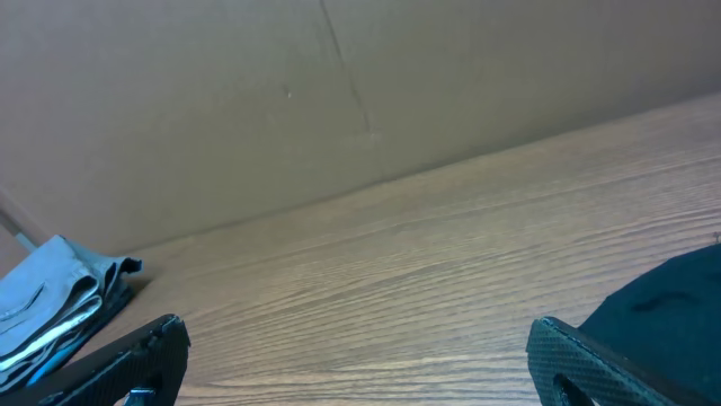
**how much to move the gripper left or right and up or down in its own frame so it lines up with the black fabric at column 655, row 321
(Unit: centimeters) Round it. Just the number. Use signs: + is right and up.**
20, -11

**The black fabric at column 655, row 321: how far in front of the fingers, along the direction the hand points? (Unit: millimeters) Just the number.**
122

